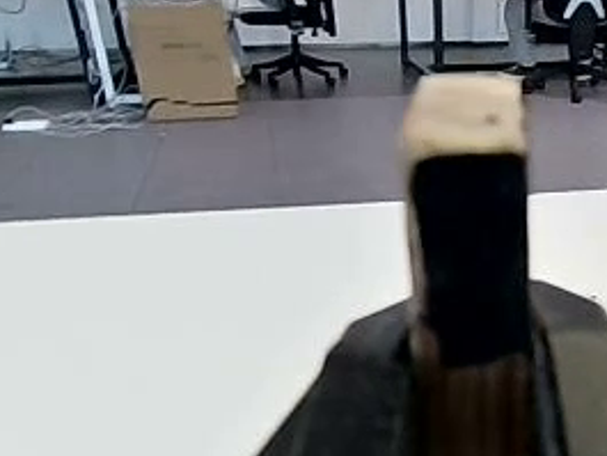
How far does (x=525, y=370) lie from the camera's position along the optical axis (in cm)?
6.9

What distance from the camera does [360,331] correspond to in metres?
0.081

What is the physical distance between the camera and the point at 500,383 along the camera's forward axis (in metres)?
0.070

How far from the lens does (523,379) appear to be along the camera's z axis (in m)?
0.069

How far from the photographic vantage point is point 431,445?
7.4cm

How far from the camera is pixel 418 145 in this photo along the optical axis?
0.068 m
